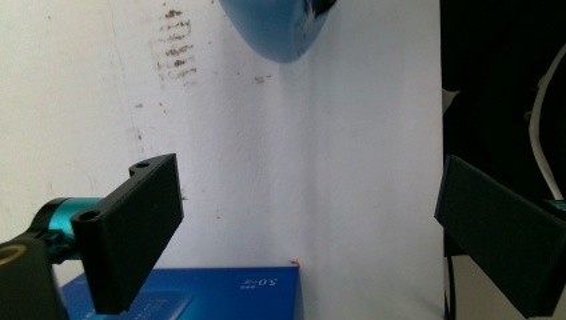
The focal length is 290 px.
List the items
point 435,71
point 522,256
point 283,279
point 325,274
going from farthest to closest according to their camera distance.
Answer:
point 325,274 → point 283,279 → point 435,71 → point 522,256

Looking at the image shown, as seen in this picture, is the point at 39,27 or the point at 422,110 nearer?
the point at 422,110

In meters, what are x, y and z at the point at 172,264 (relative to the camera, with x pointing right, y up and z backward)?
(-0.121, -0.115, -0.317)

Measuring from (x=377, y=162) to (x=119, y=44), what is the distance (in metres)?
0.276

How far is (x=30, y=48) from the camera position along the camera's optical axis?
0.295m

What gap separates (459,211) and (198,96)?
0.251 metres

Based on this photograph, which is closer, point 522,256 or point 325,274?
point 522,256

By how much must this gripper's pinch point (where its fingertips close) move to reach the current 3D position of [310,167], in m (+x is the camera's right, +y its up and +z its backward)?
(0.017, 0.000, -0.170)

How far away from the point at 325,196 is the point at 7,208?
361 mm

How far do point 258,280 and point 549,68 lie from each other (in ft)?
1.312

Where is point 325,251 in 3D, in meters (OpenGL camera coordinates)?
(0.043, -0.093, -0.296)

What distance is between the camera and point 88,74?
0.959ft

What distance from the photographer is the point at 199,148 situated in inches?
11.52

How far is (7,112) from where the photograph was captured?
1.015 ft

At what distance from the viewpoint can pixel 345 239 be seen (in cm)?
29.2

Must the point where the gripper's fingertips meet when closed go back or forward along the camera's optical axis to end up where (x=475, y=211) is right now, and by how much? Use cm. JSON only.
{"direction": "back", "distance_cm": 3.0}

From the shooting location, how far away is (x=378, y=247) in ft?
0.950

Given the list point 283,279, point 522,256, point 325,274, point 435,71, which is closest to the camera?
point 522,256

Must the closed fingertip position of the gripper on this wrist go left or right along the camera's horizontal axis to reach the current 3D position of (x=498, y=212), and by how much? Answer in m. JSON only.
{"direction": "right", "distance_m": 0.047}

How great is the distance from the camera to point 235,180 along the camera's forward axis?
29.4 centimetres

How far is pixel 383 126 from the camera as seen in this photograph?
270mm

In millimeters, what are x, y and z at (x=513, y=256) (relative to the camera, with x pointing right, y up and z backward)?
(56, -24, -70)

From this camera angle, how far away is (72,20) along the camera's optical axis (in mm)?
285

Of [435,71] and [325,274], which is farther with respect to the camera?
[325,274]

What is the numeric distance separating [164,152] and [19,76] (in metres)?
0.174

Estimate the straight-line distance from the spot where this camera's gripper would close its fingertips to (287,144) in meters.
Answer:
0.170

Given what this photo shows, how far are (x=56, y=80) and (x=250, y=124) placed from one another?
20.8 cm
